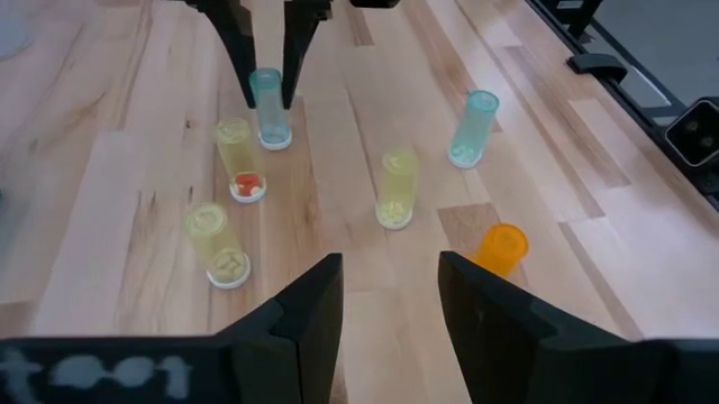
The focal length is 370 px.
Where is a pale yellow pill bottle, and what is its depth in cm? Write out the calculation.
Pixel: (216, 242)
Endpoints: (199, 255), (235, 238)
Size in the image = √((235 - 199)² + (255 - 238)²) = 40 px
True size ≈ 2.1 cm
Distance = focal length · true size / size in the image = 370 · 2.1 / 40 = 19.4 cm
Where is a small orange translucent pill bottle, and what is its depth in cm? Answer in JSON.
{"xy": [502, 248], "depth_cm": 19.1}
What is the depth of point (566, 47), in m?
0.427
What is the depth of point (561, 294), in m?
0.243
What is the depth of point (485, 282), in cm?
8.2
